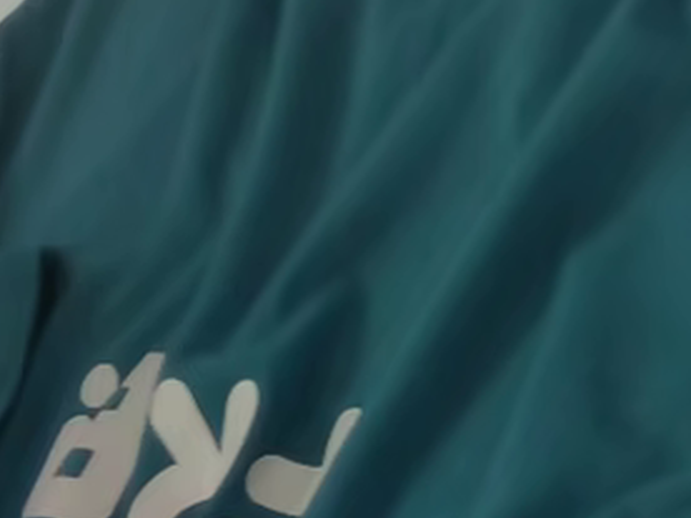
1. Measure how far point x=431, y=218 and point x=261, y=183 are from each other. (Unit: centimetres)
approx. 6.4 cm
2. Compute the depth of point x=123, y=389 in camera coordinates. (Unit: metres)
approx. 0.436 m
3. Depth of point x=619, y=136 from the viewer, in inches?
approx. 13.6 in
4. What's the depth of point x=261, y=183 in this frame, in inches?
approx. 16.8 in
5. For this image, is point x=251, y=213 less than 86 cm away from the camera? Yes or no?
yes
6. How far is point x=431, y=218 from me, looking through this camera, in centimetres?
approx. 38.1 cm
